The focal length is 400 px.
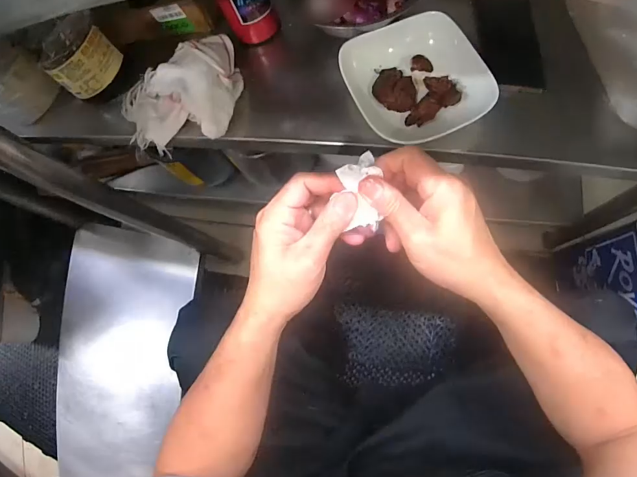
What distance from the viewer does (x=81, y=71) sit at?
0.426 m

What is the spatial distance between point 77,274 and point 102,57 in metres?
0.574

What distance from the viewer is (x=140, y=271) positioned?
2.843 ft

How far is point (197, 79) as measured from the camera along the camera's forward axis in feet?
1.320

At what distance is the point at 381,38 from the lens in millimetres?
406

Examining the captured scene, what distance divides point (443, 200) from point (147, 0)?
0.464 m

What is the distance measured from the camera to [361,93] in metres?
0.420

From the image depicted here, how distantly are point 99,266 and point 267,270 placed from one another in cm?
71.0

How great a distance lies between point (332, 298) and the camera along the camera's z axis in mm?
891

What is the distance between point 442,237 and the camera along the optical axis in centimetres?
28.2

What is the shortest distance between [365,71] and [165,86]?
249mm

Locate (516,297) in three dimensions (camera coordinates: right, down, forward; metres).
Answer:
(0.151, 0.049, 0.280)

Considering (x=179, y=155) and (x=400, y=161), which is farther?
(x=179, y=155)

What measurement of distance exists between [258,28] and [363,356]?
2.290 feet

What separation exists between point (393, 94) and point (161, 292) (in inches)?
26.83

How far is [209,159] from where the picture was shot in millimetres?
718

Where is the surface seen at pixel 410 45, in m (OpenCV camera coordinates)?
(0.104, -0.219, 0.409)

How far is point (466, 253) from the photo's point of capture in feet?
0.925

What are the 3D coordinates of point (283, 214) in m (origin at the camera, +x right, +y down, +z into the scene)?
(-0.028, -0.019, 0.314)
